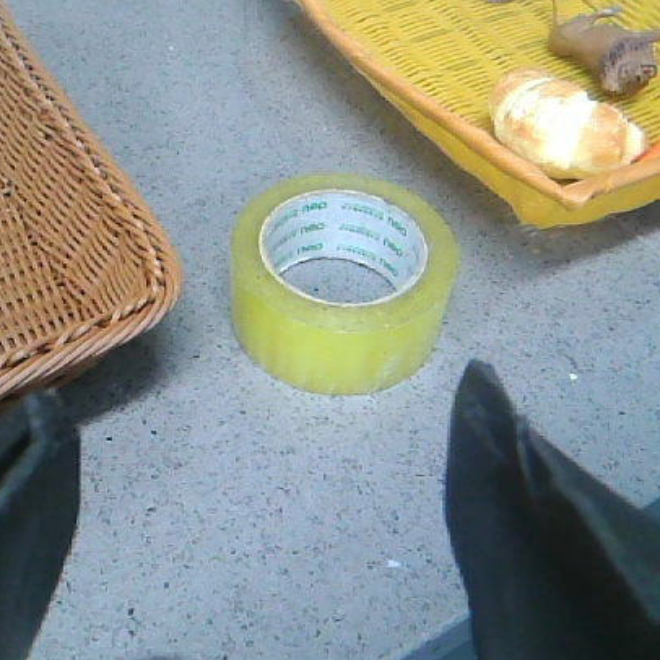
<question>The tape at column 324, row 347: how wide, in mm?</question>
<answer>It's about 102 millimeters across.</answer>
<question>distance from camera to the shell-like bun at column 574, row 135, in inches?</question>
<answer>About 17.7 inches from the camera.</answer>
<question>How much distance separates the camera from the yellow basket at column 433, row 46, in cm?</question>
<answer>The depth is 59.3 centimeters.</answer>
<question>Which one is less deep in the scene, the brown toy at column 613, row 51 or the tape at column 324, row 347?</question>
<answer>Looks like the tape.</answer>
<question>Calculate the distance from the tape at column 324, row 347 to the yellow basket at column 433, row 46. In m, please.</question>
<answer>0.326 meters</answer>
